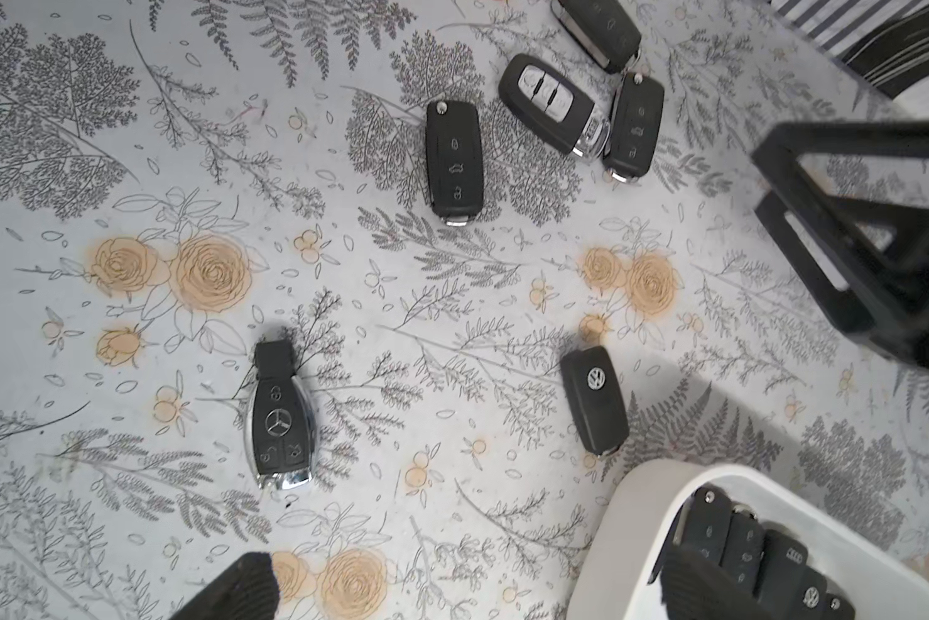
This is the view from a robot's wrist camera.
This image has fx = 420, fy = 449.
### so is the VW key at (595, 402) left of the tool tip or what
Nope.

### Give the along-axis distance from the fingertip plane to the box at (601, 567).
About 10.4 centimeters.

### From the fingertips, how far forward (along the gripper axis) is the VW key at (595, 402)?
15.9 centimeters ahead.

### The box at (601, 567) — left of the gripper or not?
Nope.

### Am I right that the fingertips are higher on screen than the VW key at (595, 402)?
Nope.

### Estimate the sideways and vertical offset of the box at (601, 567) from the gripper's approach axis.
It's 8.4 centimeters right and 14.6 centimeters down.

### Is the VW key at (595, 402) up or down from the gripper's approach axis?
Move down.

